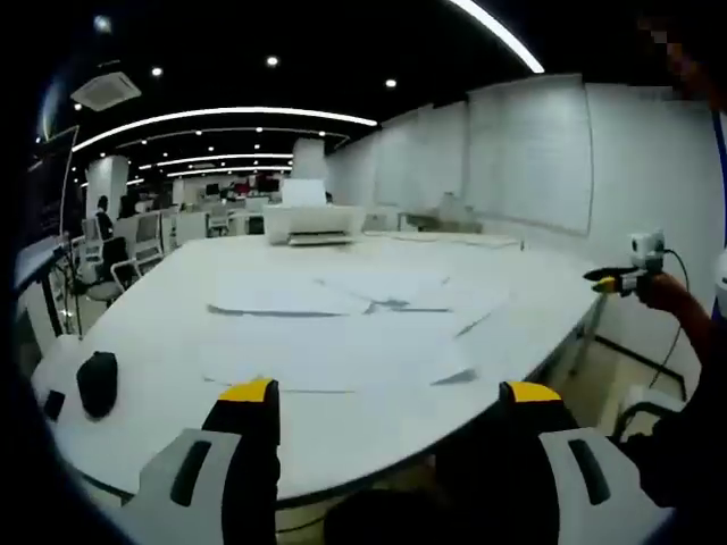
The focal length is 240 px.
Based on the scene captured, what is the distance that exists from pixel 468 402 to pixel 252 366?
0.732 feet

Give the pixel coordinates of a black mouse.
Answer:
[97, 382]

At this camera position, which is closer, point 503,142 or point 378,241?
point 378,241

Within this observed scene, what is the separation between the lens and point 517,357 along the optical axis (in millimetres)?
264

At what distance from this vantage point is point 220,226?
168.42 inches

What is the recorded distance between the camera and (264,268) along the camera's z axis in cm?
55.1

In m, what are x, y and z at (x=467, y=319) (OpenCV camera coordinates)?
(0.136, 0.075, 0.369)

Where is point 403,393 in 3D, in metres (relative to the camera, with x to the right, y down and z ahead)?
(0.019, 0.114, 0.207)

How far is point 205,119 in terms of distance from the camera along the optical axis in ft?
9.721

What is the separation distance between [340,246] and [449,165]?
2799mm

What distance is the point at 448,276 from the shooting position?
0.600 metres

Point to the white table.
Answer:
[172, 341]

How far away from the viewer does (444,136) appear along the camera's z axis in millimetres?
3022

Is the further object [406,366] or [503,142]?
[503,142]

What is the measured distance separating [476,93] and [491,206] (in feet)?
5.447

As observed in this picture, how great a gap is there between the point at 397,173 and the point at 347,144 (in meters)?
2.692

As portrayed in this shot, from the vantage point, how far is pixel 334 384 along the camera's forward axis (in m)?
0.211

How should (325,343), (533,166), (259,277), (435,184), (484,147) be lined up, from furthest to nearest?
(435,184) > (484,147) > (533,166) > (259,277) > (325,343)

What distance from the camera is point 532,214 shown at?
6.955ft

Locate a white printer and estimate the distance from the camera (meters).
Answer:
(308, 221), 0.907 meters
